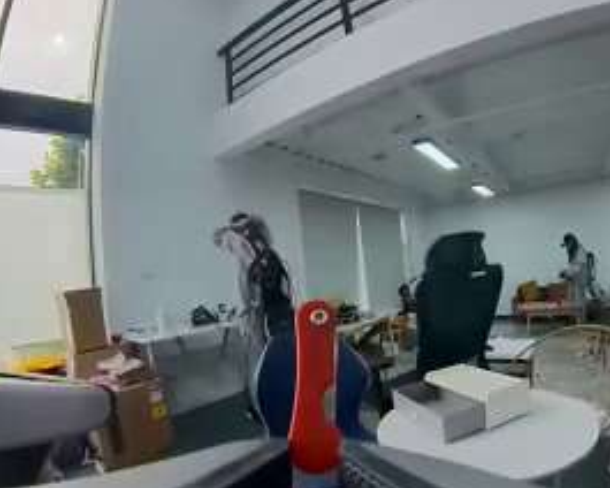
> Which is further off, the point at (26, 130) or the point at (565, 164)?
point at (565, 164)
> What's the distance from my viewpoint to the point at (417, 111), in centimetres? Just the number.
337
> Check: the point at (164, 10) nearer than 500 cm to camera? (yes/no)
yes
